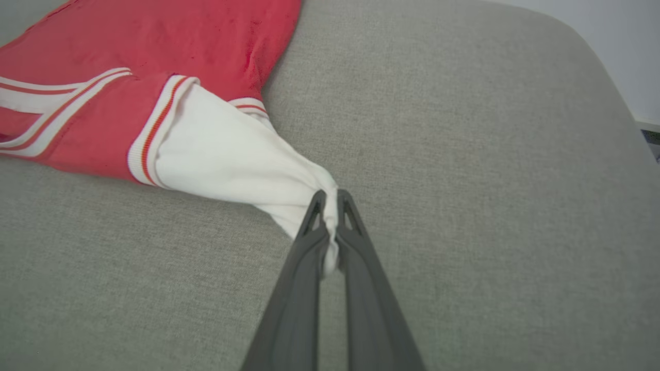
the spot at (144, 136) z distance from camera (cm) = 12.5
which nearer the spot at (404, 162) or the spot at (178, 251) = spot at (178, 251)
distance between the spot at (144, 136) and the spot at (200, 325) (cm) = 11.1
